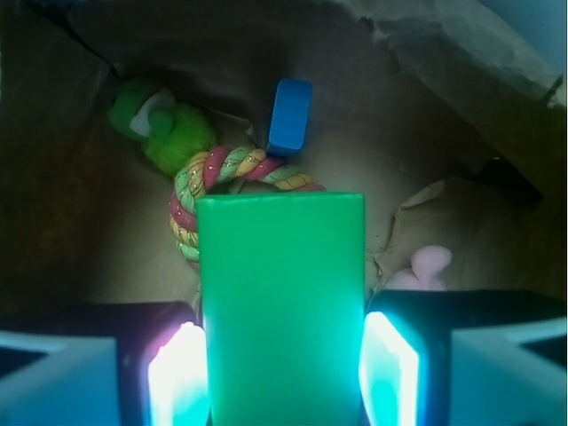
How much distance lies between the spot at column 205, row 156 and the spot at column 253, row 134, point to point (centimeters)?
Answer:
4.2 centimeters.
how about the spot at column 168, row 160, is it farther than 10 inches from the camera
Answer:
Nope.
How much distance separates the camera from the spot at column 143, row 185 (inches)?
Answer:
7.3 inches.
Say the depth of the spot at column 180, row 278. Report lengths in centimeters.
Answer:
18.2 centimeters.
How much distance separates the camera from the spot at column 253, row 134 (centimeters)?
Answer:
18.0 centimeters.
